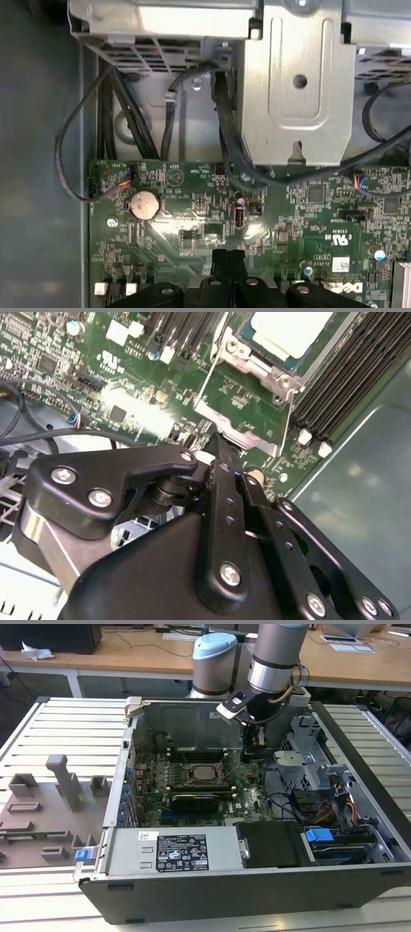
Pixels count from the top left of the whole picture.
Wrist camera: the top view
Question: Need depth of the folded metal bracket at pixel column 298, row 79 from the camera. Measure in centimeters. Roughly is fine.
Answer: 12

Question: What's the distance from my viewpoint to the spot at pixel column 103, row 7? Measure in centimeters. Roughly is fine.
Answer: 12

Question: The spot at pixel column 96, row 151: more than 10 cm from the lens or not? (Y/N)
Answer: Y

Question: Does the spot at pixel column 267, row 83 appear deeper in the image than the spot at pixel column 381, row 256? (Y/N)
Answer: N

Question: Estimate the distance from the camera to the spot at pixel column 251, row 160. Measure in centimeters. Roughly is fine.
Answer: 13

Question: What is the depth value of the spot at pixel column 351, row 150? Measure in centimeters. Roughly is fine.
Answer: 22

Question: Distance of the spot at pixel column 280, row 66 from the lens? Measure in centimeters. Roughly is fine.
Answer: 12

